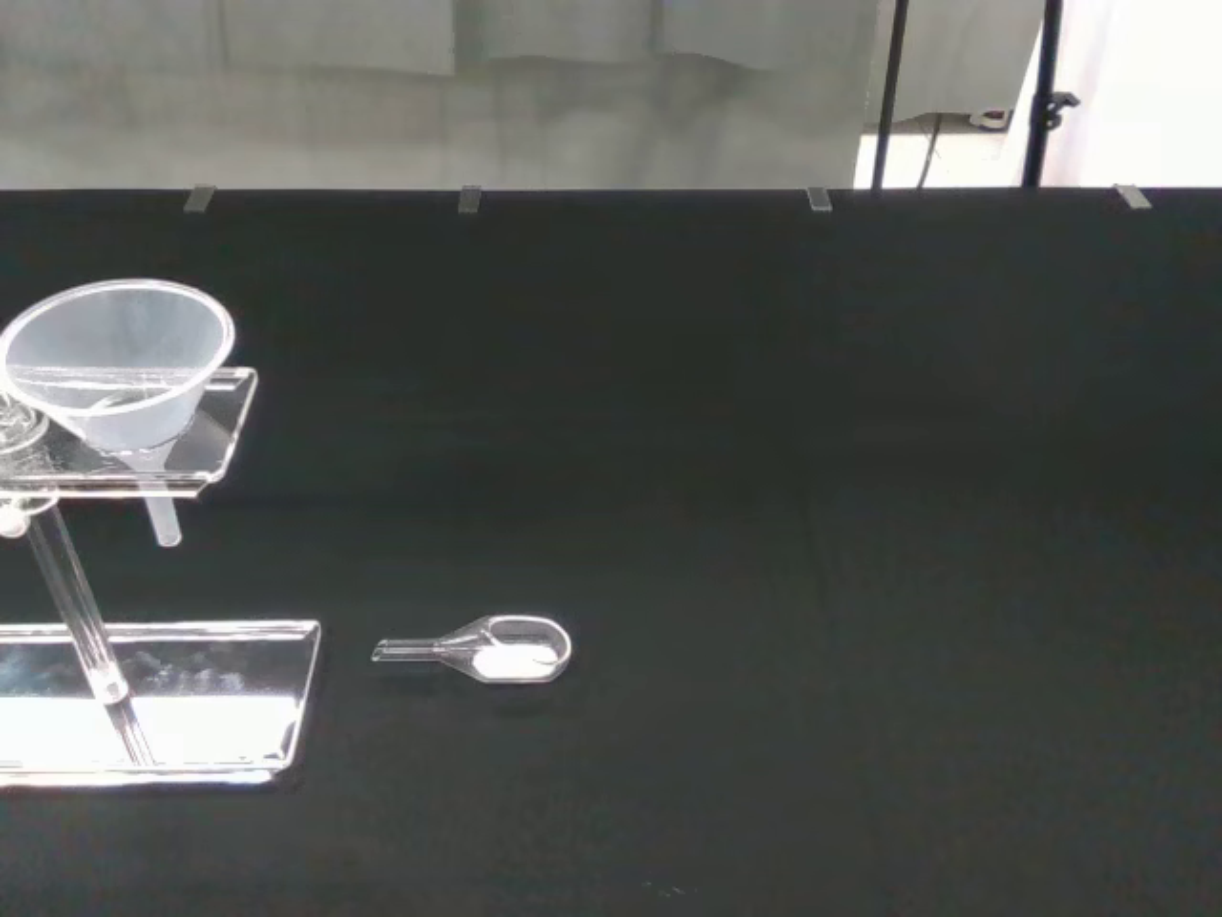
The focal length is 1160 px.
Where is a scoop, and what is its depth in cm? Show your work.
Location: (485, 652)
Edges: (375, 649), (571, 649)
Size in pixels = 571 - 375 = 196 px
Actual size ≈ 10.8 cm
Depth = focal length · actual size / size in pixels = 1160 · 10.8 / 196 = 63.9 cm
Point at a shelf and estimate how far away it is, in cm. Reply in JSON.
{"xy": [220, 432], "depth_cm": 48.8}
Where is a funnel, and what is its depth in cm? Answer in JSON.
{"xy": [121, 365], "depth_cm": 50.3}
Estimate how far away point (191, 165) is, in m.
1.328
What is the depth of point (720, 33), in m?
1.251
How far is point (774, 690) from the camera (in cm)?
62.8
